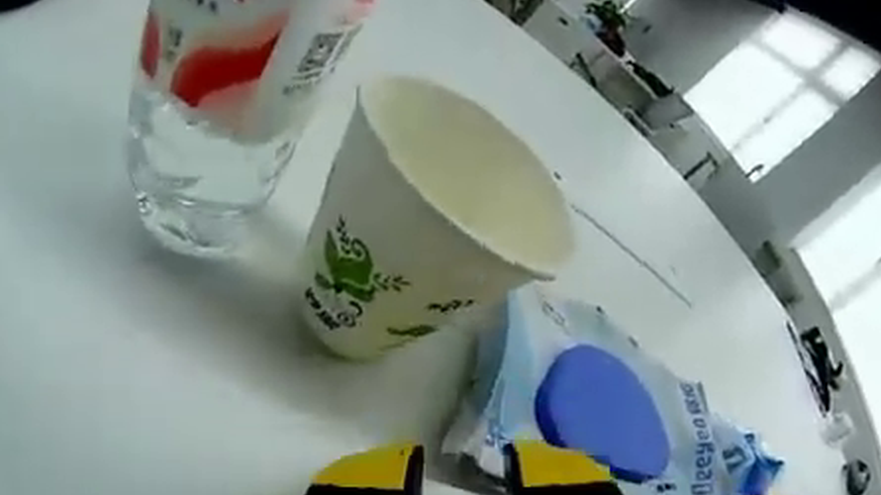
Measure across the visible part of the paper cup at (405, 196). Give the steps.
True size: about 6.2 cm
Edges: (358, 94), (458, 312)
Size in the image = sqrt((458 - 358)^2 + (312 - 94)^2) = 240 px
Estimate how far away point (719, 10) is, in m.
3.725
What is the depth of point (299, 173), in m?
0.181
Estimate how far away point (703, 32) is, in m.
3.855
